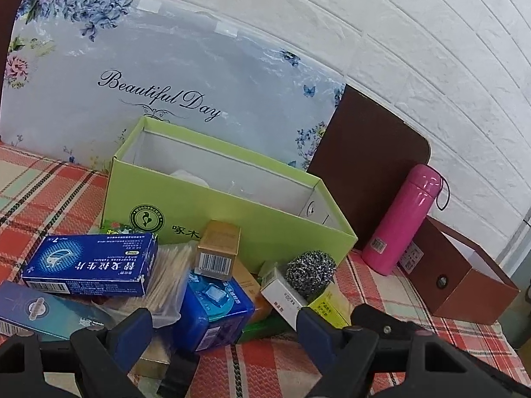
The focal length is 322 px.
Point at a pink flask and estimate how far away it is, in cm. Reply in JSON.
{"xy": [406, 219], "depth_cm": 46.4}
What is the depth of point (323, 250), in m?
0.35
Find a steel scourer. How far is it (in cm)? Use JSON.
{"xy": [310, 271], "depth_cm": 30.5}
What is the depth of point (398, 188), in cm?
50.1
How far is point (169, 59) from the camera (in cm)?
37.2
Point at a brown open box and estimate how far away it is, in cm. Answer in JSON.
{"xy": [462, 280], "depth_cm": 41.0}
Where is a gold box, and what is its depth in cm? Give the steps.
Location: (218, 249)
Edge pixels: (198, 244), (237, 254)
Span in the image = √((237 - 198)² + (254 - 244)²) = 40 px
True span ≈ 3.2 cm
Depth = focal length × true span / span in the image = 322 × 3.2 / 40 = 25.8 cm
